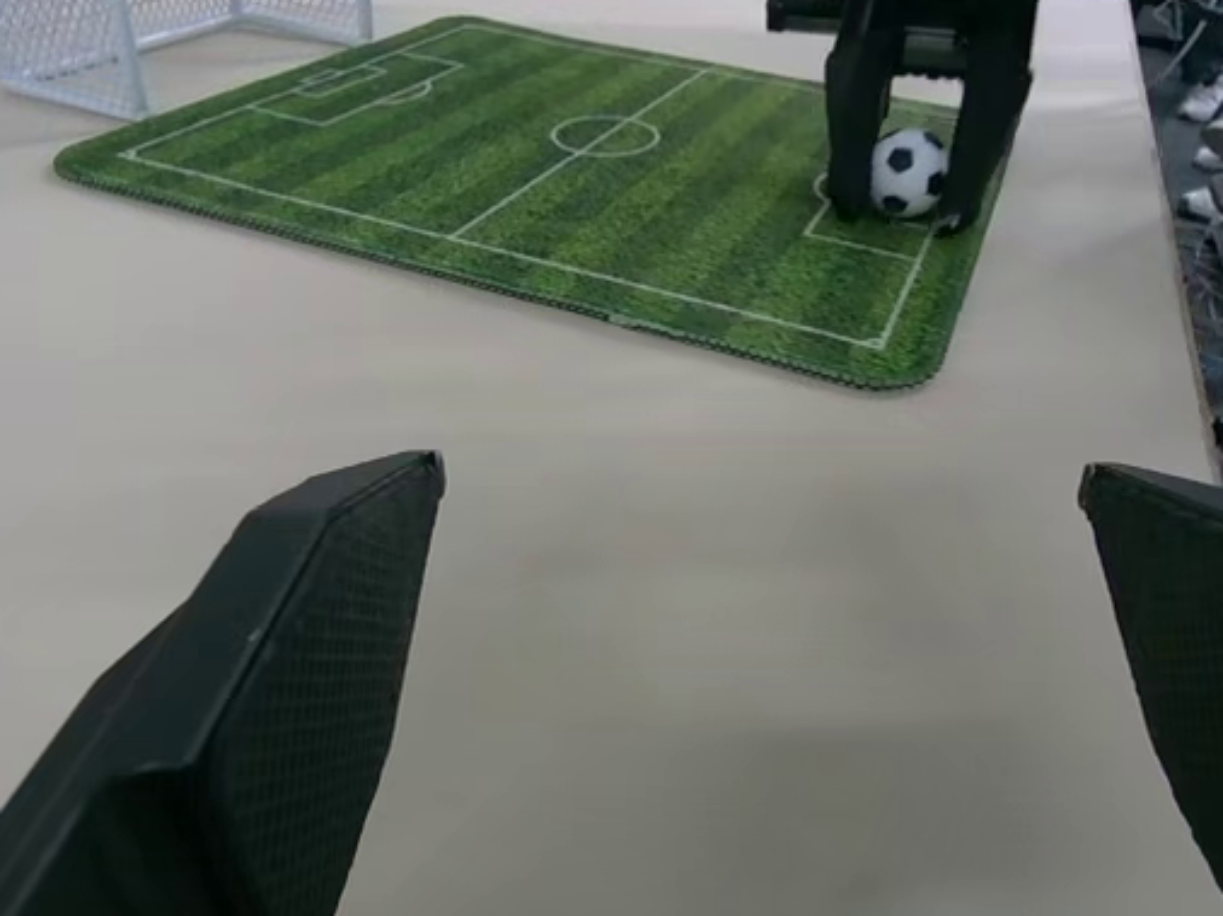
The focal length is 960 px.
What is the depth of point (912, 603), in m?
0.14
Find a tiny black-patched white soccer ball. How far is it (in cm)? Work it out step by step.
Pixel: (907, 155)
Endpoints: (908, 129), (908, 218)
Apparent size = 218 - 129 = 89 px
Real size ≈ 2.3 cm
Depth = focal length × real size / apparent size = 960 × 2.3 / 89 = 24.8 cm
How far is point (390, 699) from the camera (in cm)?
8.5
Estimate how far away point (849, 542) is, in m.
0.15
